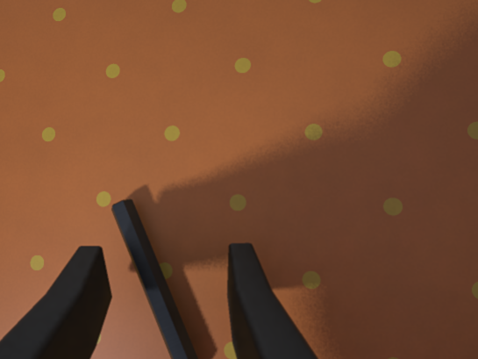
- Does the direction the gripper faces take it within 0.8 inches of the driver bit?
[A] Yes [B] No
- [A]
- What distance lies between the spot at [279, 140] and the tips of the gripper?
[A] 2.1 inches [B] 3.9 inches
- [A]
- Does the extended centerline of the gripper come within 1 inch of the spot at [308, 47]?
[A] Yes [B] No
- [B]
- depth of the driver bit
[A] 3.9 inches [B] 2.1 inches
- [A]
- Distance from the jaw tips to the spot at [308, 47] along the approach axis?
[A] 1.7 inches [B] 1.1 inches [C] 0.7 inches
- [A]
